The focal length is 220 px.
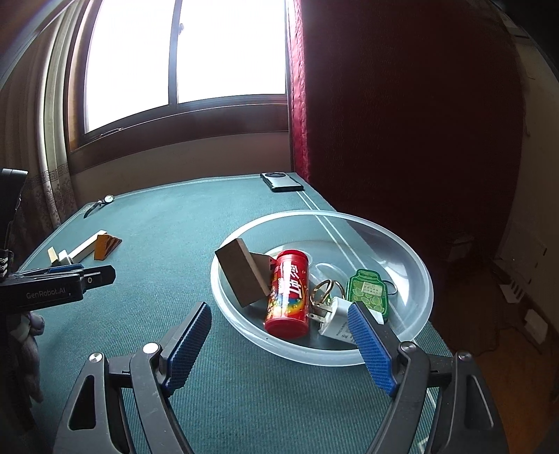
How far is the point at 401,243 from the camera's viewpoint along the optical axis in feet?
0.78

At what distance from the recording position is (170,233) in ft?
1.05

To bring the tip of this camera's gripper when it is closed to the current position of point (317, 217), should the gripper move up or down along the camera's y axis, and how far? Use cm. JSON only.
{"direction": "up", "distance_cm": 7.8}

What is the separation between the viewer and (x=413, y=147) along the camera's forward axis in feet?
1.82

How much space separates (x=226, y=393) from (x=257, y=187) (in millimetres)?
461

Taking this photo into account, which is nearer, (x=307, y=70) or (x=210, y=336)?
(x=210, y=336)

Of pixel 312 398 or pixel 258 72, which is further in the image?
pixel 258 72

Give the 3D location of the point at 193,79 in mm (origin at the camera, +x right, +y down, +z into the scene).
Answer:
(-363, -696, 649)

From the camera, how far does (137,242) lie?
0.30 metres

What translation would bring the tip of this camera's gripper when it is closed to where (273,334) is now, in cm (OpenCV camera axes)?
(-0.7, 3.4, 3.2)

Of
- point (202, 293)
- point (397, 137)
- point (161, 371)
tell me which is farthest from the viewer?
point (397, 137)

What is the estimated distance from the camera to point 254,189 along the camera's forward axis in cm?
50.1

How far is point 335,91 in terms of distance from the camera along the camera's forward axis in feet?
1.47

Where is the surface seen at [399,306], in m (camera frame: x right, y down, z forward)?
(0.123, 0.063, 0.194)

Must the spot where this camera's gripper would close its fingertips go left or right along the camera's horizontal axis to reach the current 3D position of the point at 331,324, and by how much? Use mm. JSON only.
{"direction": "right", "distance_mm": 37}

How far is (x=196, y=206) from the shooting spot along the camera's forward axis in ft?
1.35

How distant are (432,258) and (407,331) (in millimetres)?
911

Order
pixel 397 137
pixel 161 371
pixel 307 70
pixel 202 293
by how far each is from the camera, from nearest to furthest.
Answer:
1. pixel 161 371
2. pixel 202 293
3. pixel 307 70
4. pixel 397 137

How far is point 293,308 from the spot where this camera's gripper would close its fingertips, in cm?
3.8

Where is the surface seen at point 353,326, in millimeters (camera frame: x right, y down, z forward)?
(39, 43, 106)

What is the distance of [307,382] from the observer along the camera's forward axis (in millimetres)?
137

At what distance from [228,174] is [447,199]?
0.89m

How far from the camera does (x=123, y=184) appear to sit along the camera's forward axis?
0.69 meters

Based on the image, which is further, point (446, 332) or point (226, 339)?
point (446, 332)

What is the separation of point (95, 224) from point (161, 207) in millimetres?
189

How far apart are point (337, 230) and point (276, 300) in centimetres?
19.3
